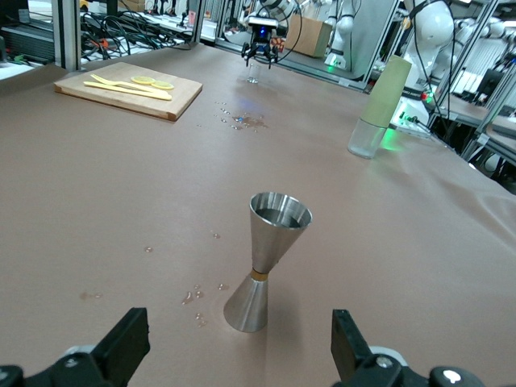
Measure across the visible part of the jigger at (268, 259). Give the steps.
True span: about 12.2 cm
Endpoints: (251, 331), (284, 195)
Span in the image = sqrt((284 - 251)^2 + (331 - 195)^2) = 140 px
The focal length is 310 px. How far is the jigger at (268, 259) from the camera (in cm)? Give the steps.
Depth = focal length * true span / span in the image = 310 * 12.2 / 140 = 27.0 cm
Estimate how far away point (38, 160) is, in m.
0.401
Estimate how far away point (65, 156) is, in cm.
42.6
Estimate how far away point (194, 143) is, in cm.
57.6
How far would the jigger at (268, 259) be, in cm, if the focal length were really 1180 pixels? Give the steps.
Depth = focal length * true span / span in the image = 1180 * 12.2 / 140 = 102.8 cm
